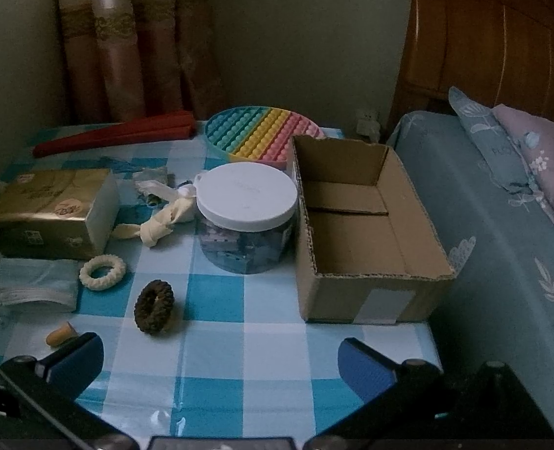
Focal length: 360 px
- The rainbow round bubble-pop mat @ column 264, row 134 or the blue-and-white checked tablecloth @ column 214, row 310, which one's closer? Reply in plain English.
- The blue-and-white checked tablecloth is closer.
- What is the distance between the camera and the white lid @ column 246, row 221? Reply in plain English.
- It's roughly 12.7 in from the lens.
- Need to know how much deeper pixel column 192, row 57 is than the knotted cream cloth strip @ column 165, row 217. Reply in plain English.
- Depth difference is 19.5 in.
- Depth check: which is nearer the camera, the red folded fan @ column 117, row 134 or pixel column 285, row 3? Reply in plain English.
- Looks like the red folded fan @ column 117, row 134.
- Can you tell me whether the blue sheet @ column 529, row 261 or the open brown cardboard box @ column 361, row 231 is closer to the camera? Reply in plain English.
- The open brown cardboard box, I think.
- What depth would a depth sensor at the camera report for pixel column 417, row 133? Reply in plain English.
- 40.8 in from the camera.
